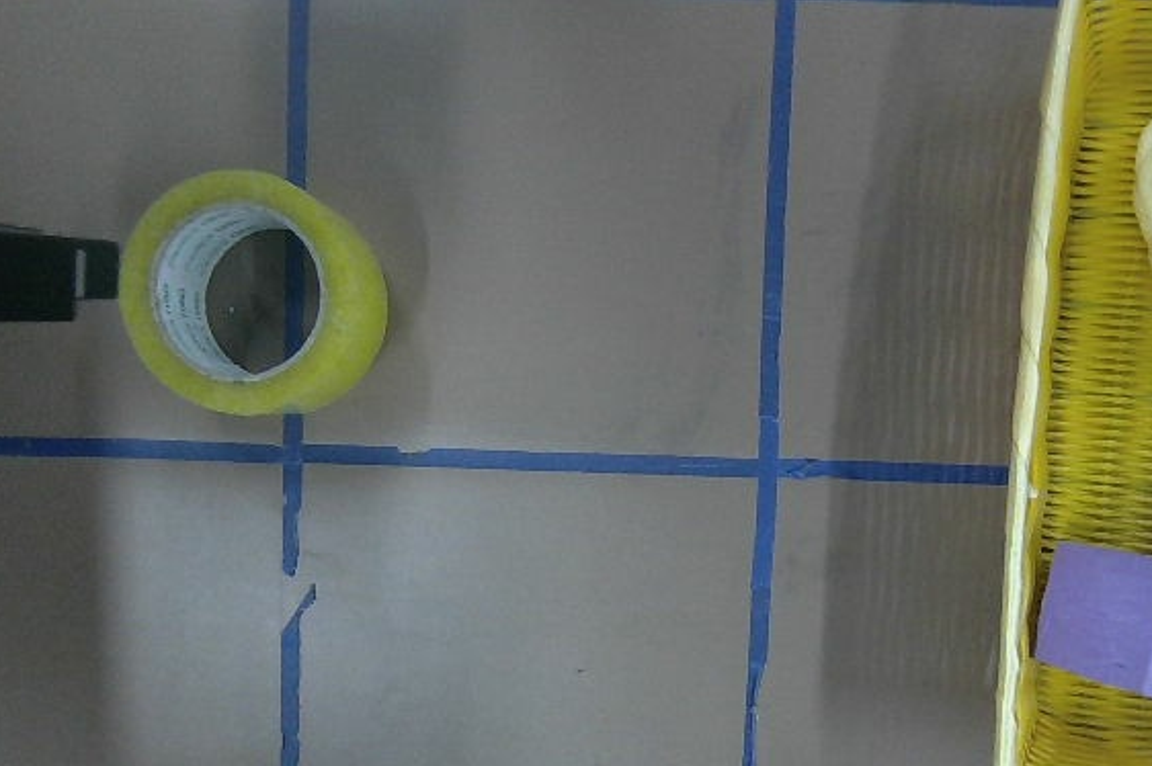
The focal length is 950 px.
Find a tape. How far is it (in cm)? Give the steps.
Position in the image: (185, 232)
Edges: (253, 173), (253, 414)
Size in pixels = 414 - 173 = 241 px
Physical size: about 11.0 cm
Distance from the camera = focal length * physical size / size in pixels = 950 * 11.0 / 241 = 43.4 cm
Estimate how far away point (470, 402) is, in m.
0.486
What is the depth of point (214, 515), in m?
0.494
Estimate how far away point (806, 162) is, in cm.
47.4
